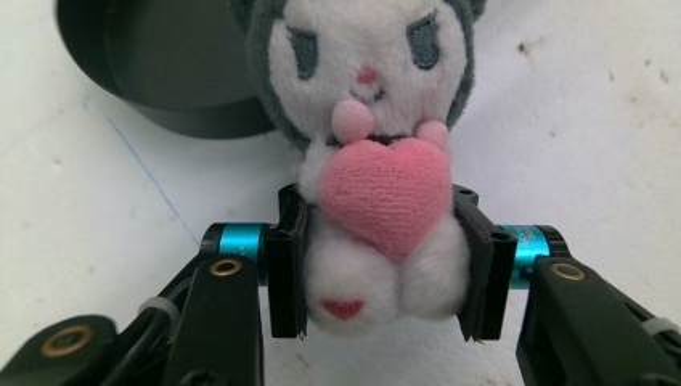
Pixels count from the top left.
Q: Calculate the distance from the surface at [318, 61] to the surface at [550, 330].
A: My estimate is 6.5 centimetres.
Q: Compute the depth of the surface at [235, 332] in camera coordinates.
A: 5.4 centimetres, roughly.
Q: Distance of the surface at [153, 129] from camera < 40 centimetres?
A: yep
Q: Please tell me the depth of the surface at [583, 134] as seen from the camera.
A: Looks like 14.6 centimetres.
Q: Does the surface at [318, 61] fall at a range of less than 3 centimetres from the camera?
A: nope
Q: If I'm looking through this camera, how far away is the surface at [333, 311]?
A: Depth: 7.1 centimetres.
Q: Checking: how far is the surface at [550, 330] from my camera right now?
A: 6.2 centimetres from the camera.
